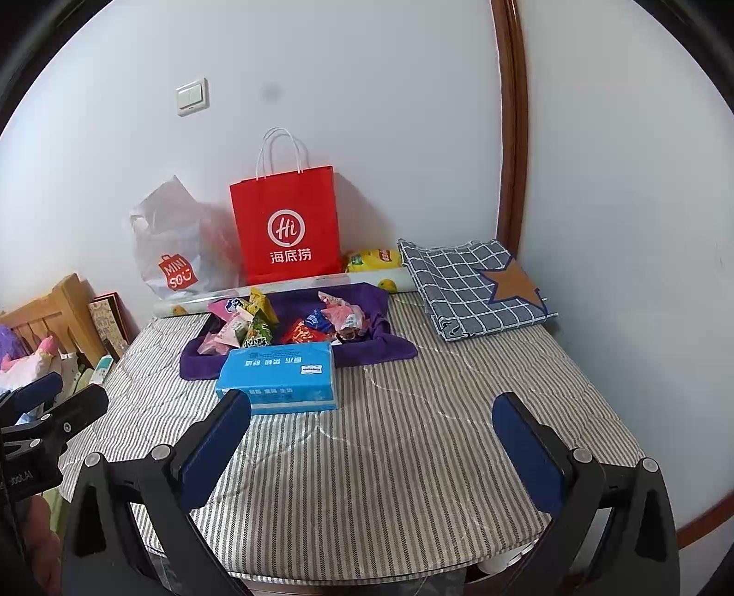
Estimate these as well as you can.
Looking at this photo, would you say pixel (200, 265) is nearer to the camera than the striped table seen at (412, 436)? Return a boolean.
false

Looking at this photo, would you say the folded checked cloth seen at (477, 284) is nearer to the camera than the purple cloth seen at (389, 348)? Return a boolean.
false

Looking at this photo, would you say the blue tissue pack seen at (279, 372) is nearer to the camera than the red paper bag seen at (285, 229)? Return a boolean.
true

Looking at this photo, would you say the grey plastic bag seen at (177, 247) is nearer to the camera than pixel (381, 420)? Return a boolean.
false

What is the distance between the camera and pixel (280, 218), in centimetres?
approximately 57.4 cm

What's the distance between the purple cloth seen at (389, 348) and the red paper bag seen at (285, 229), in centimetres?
approximately 34.9 cm

